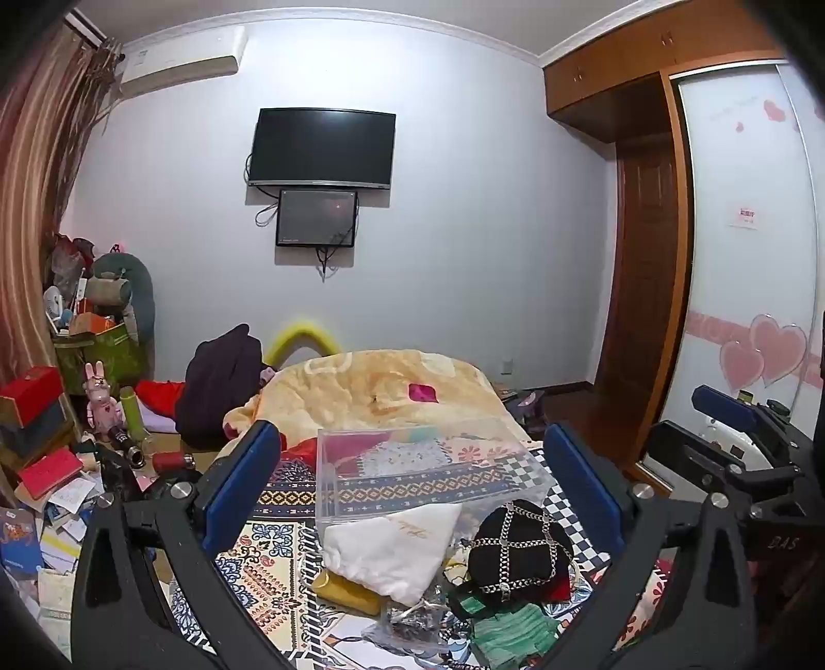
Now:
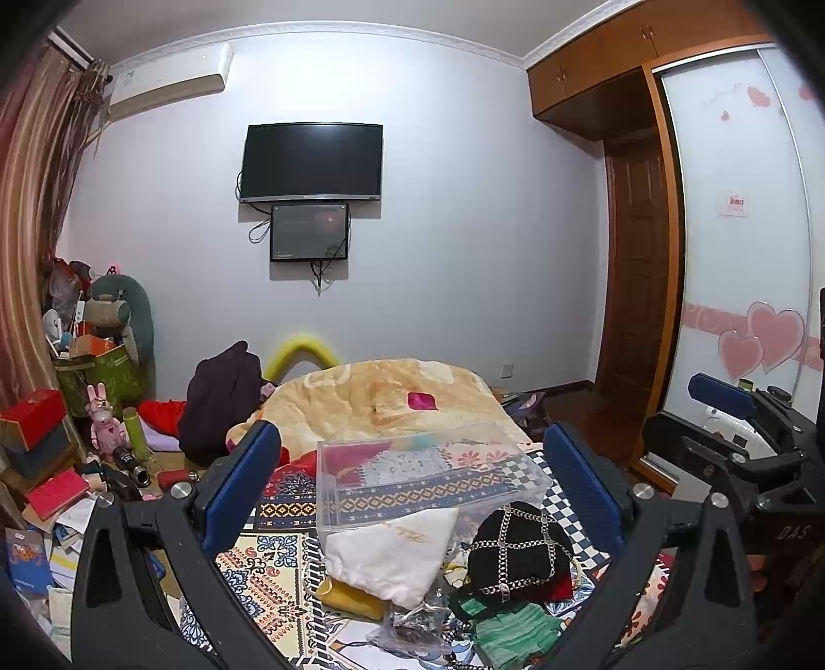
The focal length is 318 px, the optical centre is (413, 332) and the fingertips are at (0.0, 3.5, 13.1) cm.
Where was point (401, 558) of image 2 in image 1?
[401, 554]
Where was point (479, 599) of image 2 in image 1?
[479, 597]
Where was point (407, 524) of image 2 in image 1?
[409, 519]
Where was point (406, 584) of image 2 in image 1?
[406, 580]
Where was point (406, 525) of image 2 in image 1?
[408, 519]
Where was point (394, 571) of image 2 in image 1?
[394, 566]
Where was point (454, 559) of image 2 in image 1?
[453, 556]
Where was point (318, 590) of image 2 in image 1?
[314, 582]
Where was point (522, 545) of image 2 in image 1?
[523, 544]
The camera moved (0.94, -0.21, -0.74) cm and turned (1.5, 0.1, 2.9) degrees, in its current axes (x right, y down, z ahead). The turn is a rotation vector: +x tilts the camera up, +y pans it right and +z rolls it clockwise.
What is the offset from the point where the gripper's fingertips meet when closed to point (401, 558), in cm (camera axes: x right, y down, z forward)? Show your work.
Match in image 1: (401, 554)
Lens distortion: too large to triangulate
Depth ~ 21.9 cm
Right of the camera ~ -1.0 cm
Down from the camera ~ 19.2 cm
From the fingertips = (right, down, depth) - fingertips = (-1.0, 19.2, 21.9) - (0.0, 3.5, 13.1) = (-1.0, 15.7, 8.8) cm
Between the fingers? no
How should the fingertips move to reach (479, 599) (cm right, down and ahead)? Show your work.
Match in image 1: (479, 597)
Lens distortion: too large to triangulate
Depth ~ 19.6 cm
Right of the camera ~ 5.7 cm
Down from the camera ~ 22.9 cm
From the fingertips = (right, down, depth) - fingertips = (5.7, 22.9, 19.6) - (0.0, 3.5, 13.1) = (5.7, 19.4, 6.5) cm
Between the fingers? no
